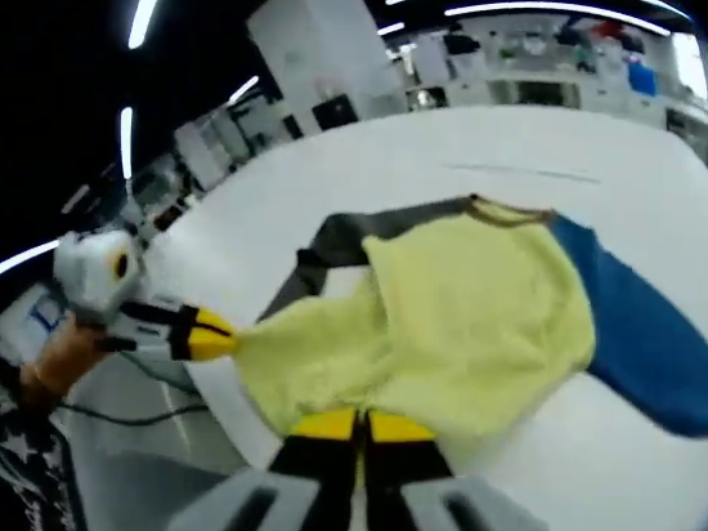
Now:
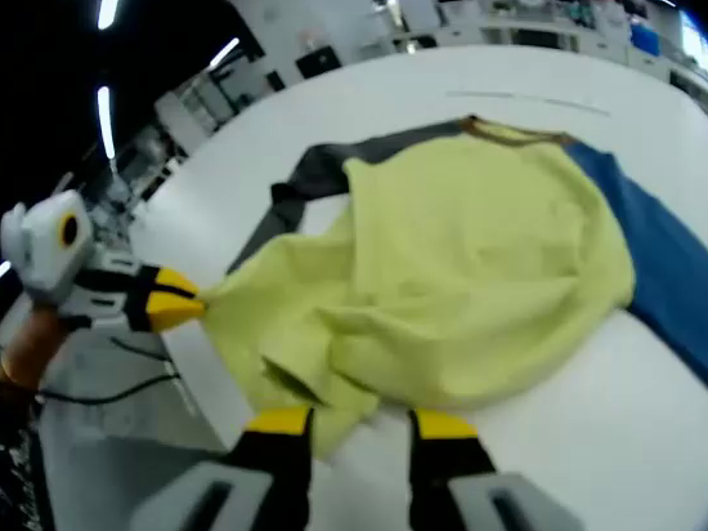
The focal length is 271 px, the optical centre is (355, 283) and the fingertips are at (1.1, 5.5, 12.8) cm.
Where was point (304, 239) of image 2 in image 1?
[327, 303]
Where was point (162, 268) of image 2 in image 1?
[201, 309]
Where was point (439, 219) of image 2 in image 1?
[440, 298]
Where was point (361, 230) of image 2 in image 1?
[377, 304]
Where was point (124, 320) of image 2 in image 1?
[167, 348]
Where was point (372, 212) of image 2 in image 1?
[388, 288]
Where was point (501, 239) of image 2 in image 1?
[488, 315]
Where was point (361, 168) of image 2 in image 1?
[378, 246]
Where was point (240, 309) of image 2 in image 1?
[269, 353]
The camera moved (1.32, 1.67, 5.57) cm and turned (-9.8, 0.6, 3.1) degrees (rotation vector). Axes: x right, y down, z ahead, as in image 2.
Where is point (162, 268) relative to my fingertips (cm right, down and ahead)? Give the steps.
Match in image 1: (201, 309)
Lens distortion: too large to triangulate
Depth by eye: about 18.8 cm
Right of the camera: about -16.3 cm
Down from the camera: about -1.3 cm
From the fingertips = (right, down, depth) - fingertips = (-16.3, -1.3, 18.8) - (1.1, 5.5, 12.8) = (-17.4, -6.8, 6.0) cm
Is that point where the fingertips would close? no
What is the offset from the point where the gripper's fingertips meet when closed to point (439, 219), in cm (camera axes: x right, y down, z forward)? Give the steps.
Match in image 1: (440, 298)
Lens distortion: too large to triangulate
Depth by eye: about 21.0 cm
Right of the camera: about 6.9 cm
Down from the camera: about -5.2 cm
From the fingertips = (right, down, depth) - fingertips = (6.9, -5.2, 21.0) - (1.1, 5.5, 12.8) = (5.8, -10.7, 8.2) cm
Is that point where the fingertips would close? no
